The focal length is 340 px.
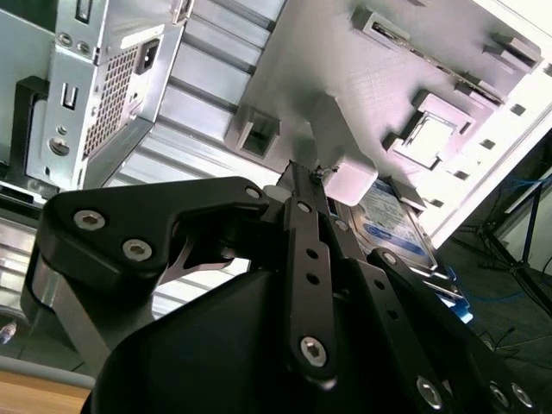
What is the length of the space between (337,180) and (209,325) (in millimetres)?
148

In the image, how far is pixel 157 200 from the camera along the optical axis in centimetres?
9.0

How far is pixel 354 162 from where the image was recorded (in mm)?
195

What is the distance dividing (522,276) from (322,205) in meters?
1.213

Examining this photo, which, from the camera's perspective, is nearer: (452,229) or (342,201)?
(342,201)

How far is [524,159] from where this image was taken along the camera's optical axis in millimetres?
1226

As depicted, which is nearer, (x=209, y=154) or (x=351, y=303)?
(x=351, y=303)

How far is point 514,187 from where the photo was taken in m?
1.273

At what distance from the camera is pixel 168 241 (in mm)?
79

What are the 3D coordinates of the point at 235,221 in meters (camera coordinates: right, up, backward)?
(-0.012, -0.005, -0.109)

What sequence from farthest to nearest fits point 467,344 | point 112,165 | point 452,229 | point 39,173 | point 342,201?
point 452,229 > point 112,165 > point 342,201 > point 39,173 > point 467,344

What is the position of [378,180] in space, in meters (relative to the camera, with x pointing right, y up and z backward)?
(0.105, 0.025, -0.347)

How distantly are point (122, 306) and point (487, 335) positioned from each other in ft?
6.966

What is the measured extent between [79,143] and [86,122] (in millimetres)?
11

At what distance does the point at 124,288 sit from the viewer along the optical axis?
69 millimetres

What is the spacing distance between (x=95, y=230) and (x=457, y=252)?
1.608 metres

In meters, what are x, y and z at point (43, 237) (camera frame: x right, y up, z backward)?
(-0.048, -0.007, -0.071)

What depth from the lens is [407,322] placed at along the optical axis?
84 mm

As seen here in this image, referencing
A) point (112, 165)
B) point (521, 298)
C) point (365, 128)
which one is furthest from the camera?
point (521, 298)

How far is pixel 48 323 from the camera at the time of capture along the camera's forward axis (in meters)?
0.080

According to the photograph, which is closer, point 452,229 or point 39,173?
point 39,173

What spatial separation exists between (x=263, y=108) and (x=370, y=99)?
0.325 feet

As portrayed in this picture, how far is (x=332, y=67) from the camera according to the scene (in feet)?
0.978
